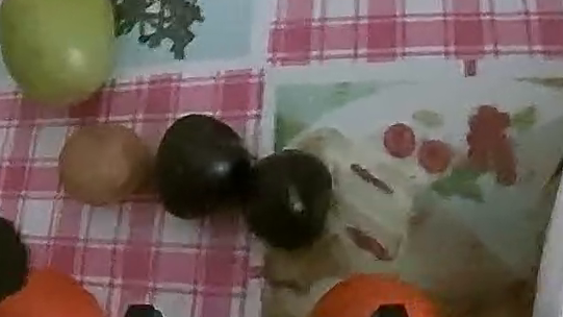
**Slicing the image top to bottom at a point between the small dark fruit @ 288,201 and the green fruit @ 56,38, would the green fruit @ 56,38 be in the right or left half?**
Left.

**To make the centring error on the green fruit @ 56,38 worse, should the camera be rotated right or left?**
Right.

